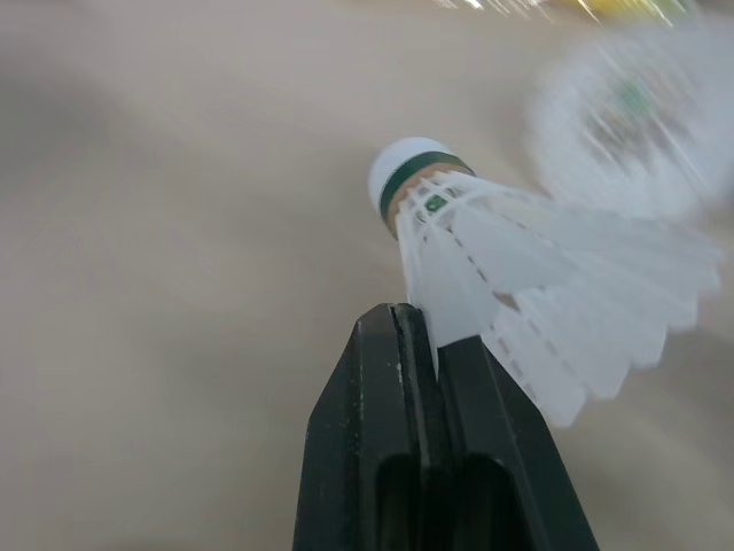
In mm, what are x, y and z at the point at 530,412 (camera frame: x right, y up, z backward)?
(23, -19, -63)

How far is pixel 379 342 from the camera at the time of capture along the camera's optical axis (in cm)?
7.1

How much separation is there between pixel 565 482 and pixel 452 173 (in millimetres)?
83

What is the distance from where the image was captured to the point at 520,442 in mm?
60

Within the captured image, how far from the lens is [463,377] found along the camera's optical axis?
65 millimetres

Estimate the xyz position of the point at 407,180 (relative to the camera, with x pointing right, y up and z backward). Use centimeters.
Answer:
(1.0, 2.5, -11.7)

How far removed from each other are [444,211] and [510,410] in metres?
0.053

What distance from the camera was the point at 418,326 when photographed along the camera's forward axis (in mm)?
75

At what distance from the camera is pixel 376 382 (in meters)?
0.064

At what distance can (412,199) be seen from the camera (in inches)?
4.40

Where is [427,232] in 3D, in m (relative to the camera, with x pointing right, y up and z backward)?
(0.013, 0.010, -0.101)

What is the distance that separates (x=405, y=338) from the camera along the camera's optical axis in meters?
0.072

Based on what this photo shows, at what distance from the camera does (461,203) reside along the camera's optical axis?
109mm

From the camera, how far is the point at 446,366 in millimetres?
67
